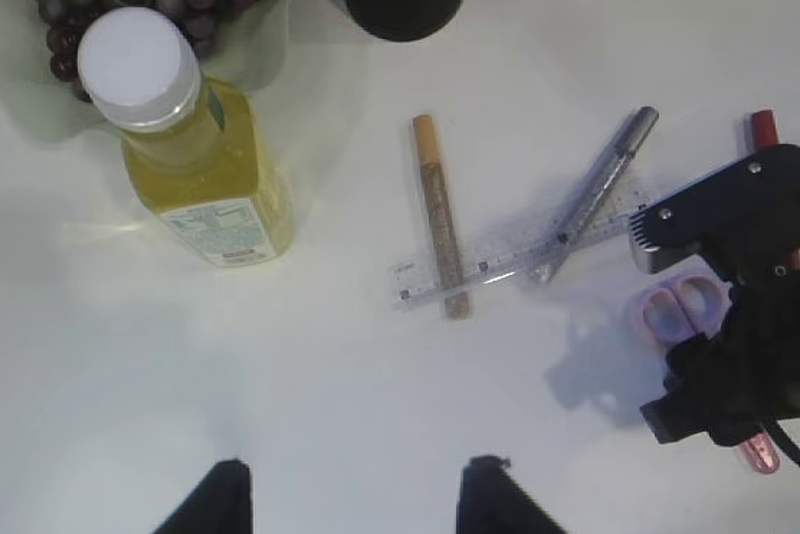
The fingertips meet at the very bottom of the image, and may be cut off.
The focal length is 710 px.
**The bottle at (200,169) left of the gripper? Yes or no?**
yes

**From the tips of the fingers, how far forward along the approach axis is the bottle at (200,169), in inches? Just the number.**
8.0

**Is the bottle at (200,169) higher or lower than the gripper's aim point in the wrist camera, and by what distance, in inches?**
up: 1.0

